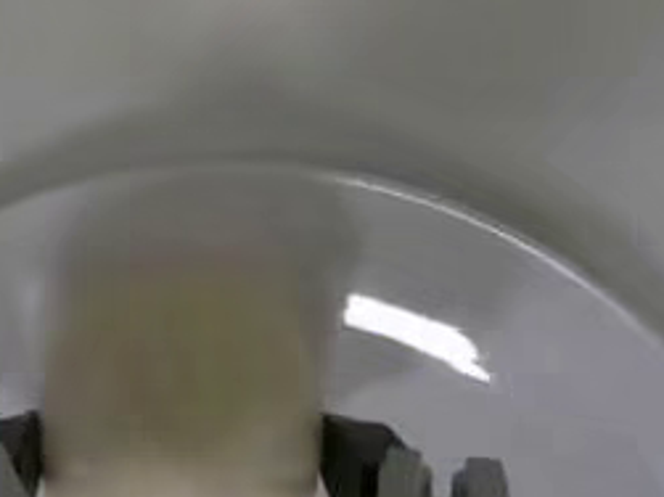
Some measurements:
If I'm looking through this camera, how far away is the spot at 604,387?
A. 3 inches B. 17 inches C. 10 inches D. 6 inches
C. 10 inches
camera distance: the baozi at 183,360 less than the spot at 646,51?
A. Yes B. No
A. Yes
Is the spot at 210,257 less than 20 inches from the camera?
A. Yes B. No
A. Yes
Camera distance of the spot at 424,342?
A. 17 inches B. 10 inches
B. 10 inches
